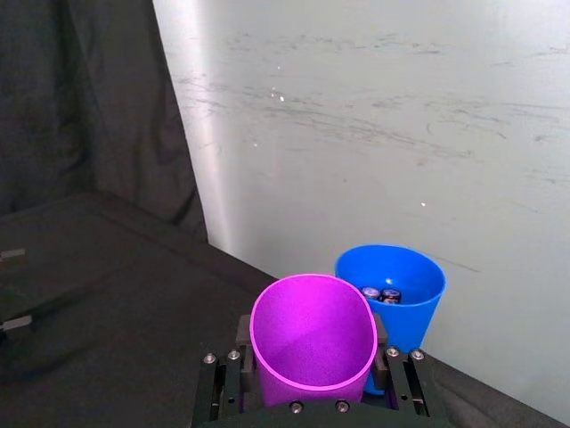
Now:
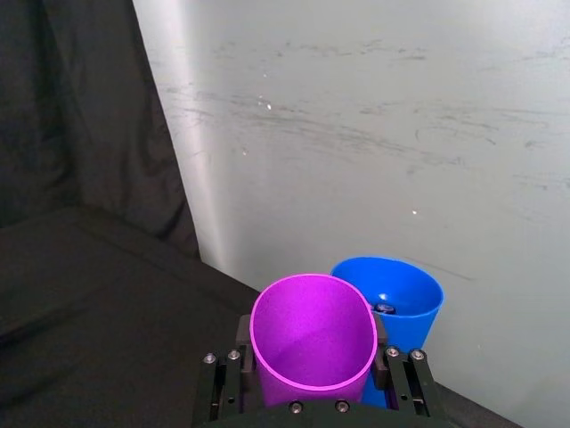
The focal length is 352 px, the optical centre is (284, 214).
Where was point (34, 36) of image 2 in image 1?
[54, 24]
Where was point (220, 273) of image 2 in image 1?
[229, 256]
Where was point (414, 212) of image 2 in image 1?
[423, 204]
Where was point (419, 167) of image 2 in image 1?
[430, 160]
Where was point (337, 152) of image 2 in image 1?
[348, 144]
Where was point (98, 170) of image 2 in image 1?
[112, 158]
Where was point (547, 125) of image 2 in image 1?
[557, 120]
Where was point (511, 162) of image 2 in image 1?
[521, 156]
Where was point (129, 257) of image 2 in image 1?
[144, 241]
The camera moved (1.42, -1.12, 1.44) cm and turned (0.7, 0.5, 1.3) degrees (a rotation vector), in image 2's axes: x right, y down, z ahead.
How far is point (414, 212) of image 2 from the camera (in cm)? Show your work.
Match in image 1: (423, 204)
Lens distortion: small
Without the rotation = (423, 204) rotated by (-0.7, -0.5, -1.3) degrees = (419, 205)
Shift in y = 205 - 212 = -7 px, too small to triangulate
Depth by eye ~ 58.1 cm
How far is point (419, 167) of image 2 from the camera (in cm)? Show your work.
Match in image 1: (430, 160)
Lens distortion: small
Without the rotation = (430, 160) rotated by (-0.7, -0.5, -1.3) degrees = (425, 161)
Shift in x = 425 - 419 = 6 px, too small to triangulate
Depth by eye ~ 54.6 cm
